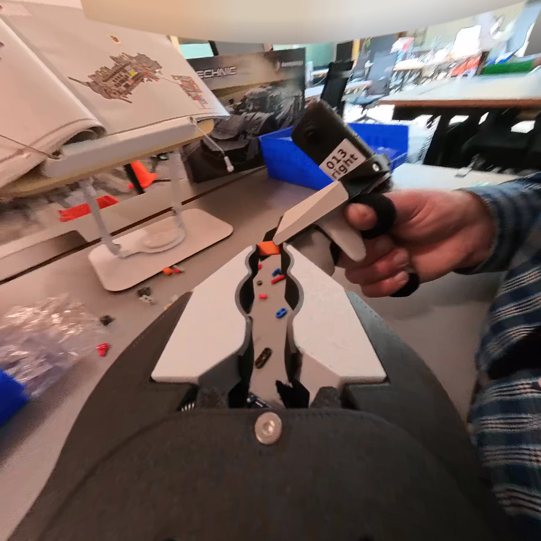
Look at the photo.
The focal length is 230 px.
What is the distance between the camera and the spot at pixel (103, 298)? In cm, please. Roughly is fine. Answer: 32
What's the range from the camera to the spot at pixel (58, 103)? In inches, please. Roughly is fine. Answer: 9
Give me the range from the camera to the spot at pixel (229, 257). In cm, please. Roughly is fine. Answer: 37
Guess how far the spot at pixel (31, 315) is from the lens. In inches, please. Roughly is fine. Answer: 12
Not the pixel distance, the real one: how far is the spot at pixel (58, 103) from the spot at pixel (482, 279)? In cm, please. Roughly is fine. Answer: 52
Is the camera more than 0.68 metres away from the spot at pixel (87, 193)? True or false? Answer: false
